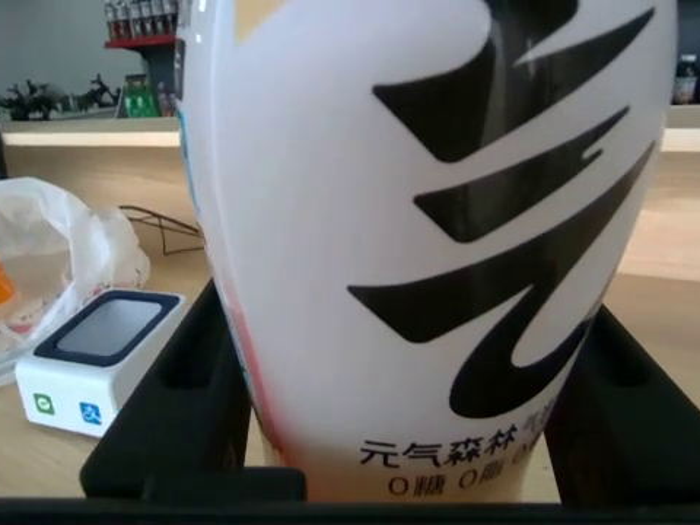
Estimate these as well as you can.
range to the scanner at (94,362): 0.36 m
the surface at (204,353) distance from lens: 0.09 m
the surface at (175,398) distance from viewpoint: 0.08 m
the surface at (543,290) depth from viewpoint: 0.06 m
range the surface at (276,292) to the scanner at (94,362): 0.36 m
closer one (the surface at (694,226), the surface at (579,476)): the surface at (579,476)
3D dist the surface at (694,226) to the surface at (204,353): 0.53 m
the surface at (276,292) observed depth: 0.06 m
